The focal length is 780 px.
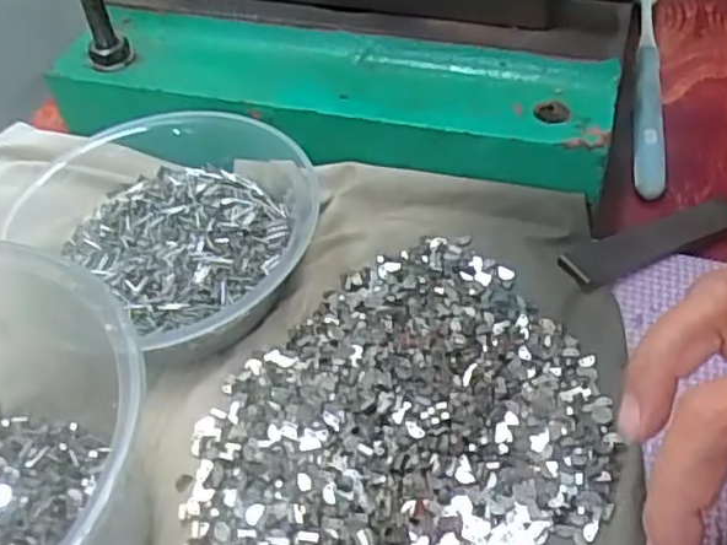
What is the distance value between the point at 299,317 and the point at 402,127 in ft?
0.299

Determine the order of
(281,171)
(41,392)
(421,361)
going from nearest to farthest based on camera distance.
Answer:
(421,361) < (41,392) < (281,171)

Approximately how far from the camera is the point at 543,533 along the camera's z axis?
0.806 ft

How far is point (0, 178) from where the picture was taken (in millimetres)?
363

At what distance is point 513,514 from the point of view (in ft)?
0.813

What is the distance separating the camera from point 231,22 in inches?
14.39

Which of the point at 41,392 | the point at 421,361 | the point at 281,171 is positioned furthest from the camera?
the point at 281,171

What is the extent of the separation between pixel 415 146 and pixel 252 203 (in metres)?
0.073

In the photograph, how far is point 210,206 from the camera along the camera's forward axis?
0.330m

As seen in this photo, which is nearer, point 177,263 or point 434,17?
point 177,263

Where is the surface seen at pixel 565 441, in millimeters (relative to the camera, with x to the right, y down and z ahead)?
(69, 58, 262)

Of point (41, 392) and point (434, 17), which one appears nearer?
point (41, 392)

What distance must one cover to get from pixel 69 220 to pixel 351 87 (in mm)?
142

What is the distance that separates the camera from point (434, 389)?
268 mm

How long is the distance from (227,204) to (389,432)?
0.127 meters

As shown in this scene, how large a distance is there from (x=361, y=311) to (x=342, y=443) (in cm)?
5.9

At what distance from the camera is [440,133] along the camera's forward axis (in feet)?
1.061

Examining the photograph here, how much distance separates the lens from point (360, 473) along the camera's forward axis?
251 millimetres

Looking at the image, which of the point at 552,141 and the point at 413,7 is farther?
the point at 413,7

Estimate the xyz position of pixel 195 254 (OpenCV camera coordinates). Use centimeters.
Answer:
(-6.6, -0.7, 30.8)

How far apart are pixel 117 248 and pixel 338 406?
0.119m

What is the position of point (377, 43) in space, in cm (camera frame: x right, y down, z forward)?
(0.6, -10.2, 34.8)

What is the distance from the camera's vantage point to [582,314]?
0.304m
